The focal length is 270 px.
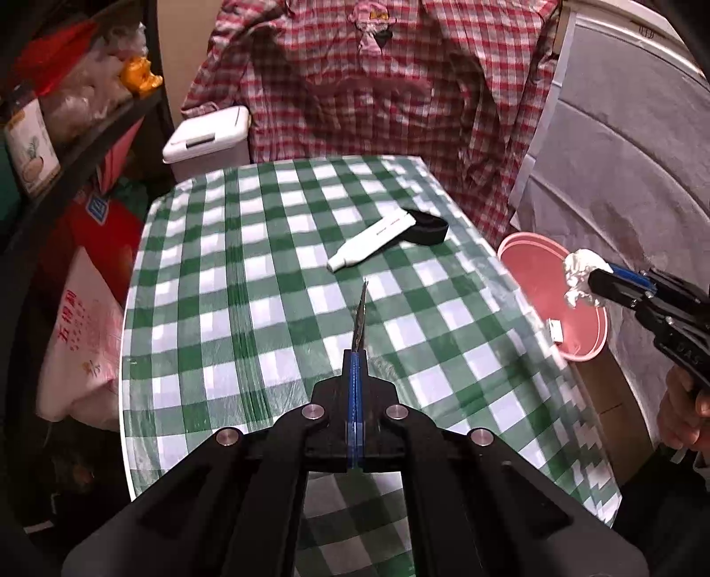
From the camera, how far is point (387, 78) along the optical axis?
0.502 meters

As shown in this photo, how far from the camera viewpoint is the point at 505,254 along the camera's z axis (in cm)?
42.8

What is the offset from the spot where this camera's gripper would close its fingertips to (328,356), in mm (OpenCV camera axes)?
(-24, 24, 103)

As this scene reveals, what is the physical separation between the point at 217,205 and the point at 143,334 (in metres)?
0.209

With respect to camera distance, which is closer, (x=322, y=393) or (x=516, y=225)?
(x=322, y=393)

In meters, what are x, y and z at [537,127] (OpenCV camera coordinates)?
(0.386, -0.344, 0.409)

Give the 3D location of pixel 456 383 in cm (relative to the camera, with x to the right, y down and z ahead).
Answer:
(9.2, 8.6, 22.6)

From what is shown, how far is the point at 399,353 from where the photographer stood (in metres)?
0.241

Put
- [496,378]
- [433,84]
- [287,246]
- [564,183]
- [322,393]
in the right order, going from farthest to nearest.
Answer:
[433,84]
[564,183]
[287,246]
[496,378]
[322,393]

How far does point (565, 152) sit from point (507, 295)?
37.1 cm

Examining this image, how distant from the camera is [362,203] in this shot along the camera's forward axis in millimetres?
363

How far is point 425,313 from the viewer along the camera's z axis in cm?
26.9

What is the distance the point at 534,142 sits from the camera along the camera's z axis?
43.2 cm

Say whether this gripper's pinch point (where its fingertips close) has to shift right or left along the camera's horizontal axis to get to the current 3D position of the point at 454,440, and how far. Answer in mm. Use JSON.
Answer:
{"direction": "right", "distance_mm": 31}

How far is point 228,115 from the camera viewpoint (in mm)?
505

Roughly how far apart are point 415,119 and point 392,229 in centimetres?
44.1

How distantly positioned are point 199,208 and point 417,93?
1.749ft

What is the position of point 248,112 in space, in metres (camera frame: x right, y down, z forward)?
(-0.277, -0.454, 0.557)

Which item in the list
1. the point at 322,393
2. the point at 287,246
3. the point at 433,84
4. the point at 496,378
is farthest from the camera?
the point at 433,84

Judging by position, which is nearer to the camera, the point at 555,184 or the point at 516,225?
the point at 555,184

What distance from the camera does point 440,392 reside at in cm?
22.0

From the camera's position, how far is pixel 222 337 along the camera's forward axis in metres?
0.232

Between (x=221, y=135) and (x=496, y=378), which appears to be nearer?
(x=496, y=378)

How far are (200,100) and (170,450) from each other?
2.443ft

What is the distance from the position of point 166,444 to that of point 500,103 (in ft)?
2.365

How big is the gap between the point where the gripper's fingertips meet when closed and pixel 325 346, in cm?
11.3

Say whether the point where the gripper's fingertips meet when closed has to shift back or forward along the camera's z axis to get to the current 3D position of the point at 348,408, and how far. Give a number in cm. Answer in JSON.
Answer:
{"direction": "back", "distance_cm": 4.5}
